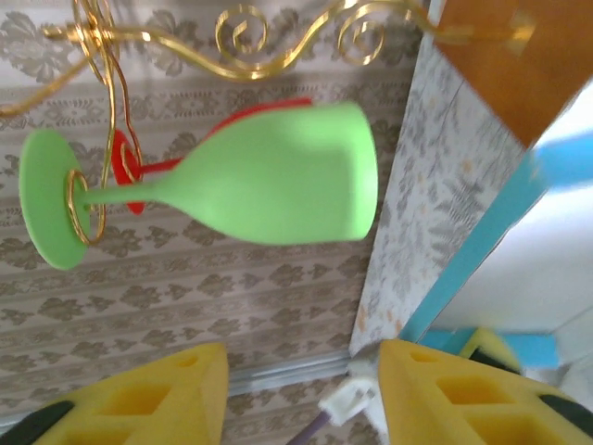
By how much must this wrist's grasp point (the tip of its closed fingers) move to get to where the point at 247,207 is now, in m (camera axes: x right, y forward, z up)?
(-0.028, 0.093, 0.043)

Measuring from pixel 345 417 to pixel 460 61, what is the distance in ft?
1.07

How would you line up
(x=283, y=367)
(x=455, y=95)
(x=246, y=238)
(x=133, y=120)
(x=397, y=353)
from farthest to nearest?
(x=283, y=367)
(x=133, y=120)
(x=455, y=95)
(x=246, y=238)
(x=397, y=353)

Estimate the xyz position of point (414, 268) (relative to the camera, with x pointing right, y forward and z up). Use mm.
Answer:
(167, 523, -67)

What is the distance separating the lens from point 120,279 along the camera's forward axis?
0.61 m

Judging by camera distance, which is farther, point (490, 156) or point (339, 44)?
point (339, 44)

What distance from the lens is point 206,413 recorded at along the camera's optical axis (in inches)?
2.87

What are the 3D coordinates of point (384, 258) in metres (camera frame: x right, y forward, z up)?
(0.147, 0.627, -0.062)

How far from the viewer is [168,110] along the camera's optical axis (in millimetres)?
442

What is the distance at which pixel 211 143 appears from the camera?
19.5cm

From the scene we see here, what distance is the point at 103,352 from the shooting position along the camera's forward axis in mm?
735

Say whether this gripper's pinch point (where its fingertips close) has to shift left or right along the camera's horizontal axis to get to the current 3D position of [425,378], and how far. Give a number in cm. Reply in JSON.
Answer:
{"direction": "right", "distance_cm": 2.3}

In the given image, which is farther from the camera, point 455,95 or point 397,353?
point 455,95

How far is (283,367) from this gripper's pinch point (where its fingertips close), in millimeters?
897

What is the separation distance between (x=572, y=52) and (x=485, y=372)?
25.8 centimetres

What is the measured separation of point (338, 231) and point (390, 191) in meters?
0.39

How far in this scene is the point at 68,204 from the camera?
198 mm

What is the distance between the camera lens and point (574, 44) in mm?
233

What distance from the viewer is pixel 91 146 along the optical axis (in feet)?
1.47

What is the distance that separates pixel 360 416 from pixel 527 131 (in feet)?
2.62

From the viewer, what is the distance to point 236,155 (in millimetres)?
186

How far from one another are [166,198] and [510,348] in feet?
0.94

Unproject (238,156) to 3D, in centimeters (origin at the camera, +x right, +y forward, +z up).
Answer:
(-3.1, 18.5, 3.4)

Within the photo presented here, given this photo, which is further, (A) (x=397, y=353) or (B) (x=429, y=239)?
(B) (x=429, y=239)

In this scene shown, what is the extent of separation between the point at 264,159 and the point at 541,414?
15.1 centimetres

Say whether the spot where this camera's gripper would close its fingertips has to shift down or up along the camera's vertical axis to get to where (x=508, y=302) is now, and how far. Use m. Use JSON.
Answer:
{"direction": "down", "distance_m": 0.023}

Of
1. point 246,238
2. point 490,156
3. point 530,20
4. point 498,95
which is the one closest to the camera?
point 246,238
